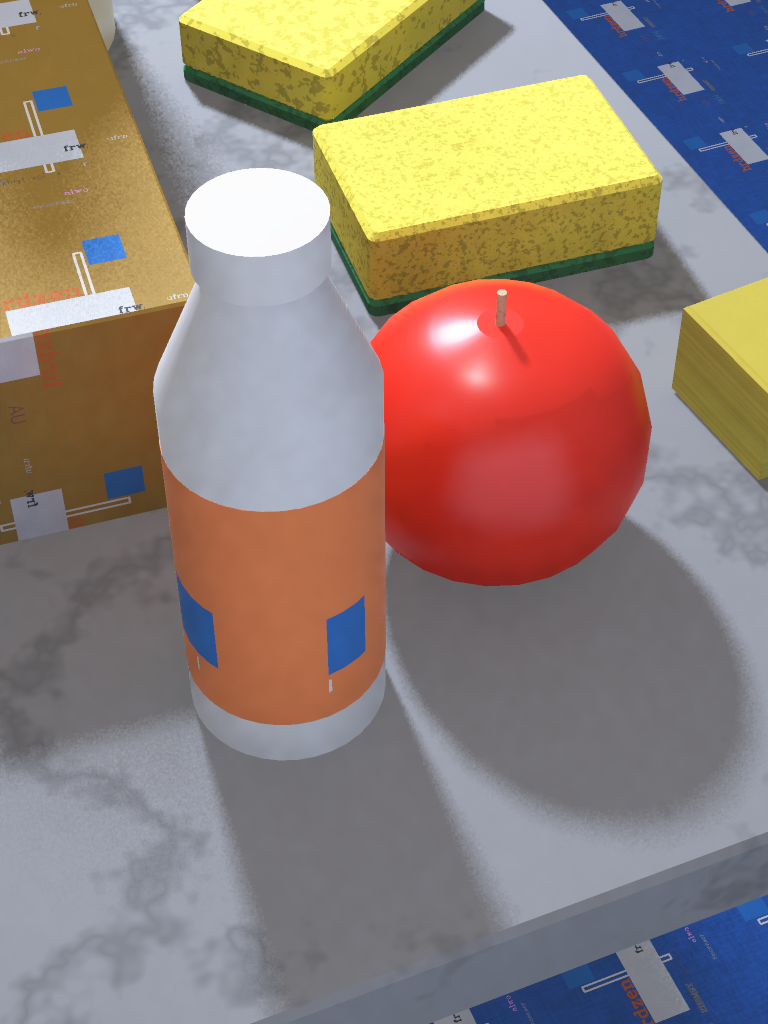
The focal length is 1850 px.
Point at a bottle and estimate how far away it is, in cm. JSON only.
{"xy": [274, 474], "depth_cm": 40.1}
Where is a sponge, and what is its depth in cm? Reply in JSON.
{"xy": [485, 191], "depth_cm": 58.8}
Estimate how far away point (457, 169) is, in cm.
59.6
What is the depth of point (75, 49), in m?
0.570
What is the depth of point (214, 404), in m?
0.395
